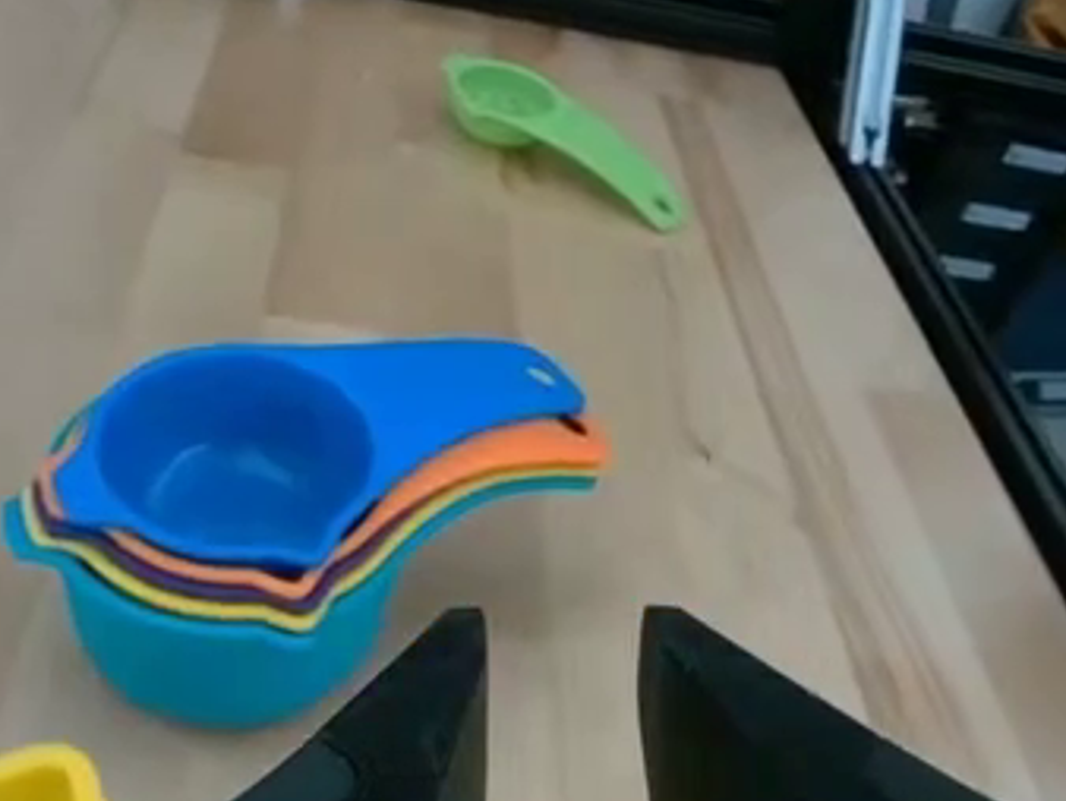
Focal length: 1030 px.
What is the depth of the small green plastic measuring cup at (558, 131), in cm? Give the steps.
Actual span ≈ 12.0 cm
Endpoints: (450, 78), (676, 190)
Span in pixels = √((676 - 450)² + (190 - 78)²) = 252 px
Depth = focal length · actual span / span in pixels = 1030 · 12.0 / 252 = 49.0 cm
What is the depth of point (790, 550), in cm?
33.6
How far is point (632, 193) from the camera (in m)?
0.464
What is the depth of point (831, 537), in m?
0.345
